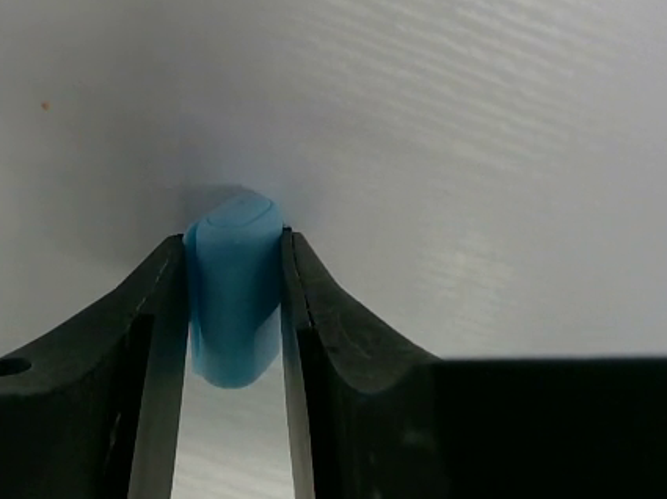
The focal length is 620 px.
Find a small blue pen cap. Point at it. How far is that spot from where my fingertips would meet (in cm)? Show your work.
Where the fingertips would meet: at (235, 248), depth ≈ 14.9 cm
Small blue pen cap: at (234, 242), depth ≈ 13.4 cm
Forward = object depth − fingertip depth = 13.4 − 14.9 = -1.5 cm
Right of the fingertips ≈ 0.0 cm
Down from the fingertips ≈ -0.3 cm
Straight-line distance = √(forward² + right² + down²) = √((-1.5)² + 0.0² + (-0.3)²) = 1.5 cm
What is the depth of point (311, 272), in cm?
11.6
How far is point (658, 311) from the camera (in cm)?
15.9
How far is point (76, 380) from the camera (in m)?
0.066
